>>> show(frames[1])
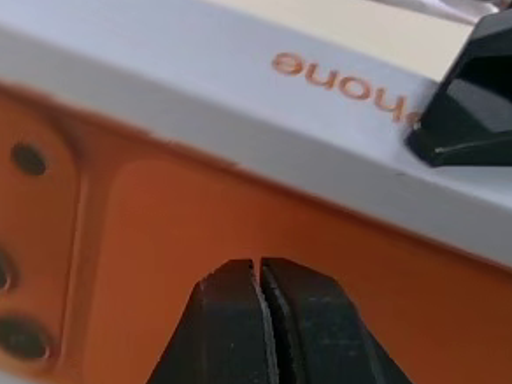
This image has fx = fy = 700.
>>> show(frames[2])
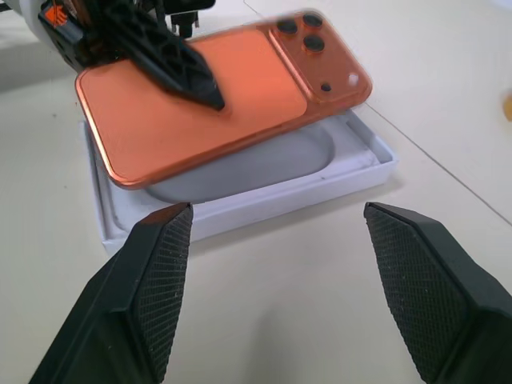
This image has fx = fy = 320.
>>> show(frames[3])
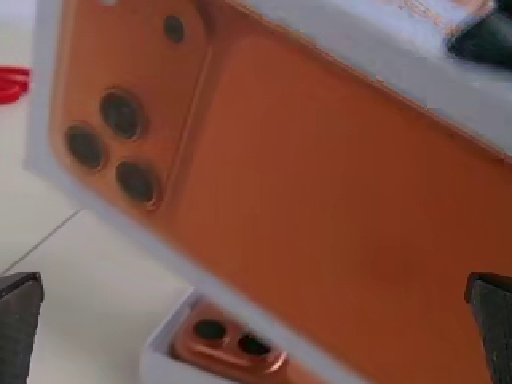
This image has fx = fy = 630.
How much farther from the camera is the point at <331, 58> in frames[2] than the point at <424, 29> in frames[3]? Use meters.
0.071 meters
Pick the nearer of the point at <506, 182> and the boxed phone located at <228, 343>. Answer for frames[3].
The point at <506, 182>
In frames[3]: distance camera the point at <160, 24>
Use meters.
0.169 meters
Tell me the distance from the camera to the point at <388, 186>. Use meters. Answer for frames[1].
0.102 meters
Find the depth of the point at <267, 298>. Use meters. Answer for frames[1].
0.089 meters
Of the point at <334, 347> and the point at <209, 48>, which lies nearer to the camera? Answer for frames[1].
The point at <334, 347>
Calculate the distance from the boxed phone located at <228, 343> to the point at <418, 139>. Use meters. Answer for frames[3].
0.138 meters
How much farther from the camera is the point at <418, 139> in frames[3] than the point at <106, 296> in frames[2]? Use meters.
0.081 meters
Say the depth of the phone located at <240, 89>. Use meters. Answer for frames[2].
0.182 meters
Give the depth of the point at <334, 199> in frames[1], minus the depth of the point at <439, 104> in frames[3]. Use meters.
-0.028 meters
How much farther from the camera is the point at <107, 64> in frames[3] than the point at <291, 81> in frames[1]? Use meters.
0.075 meters
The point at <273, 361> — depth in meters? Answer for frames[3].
0.243 meters
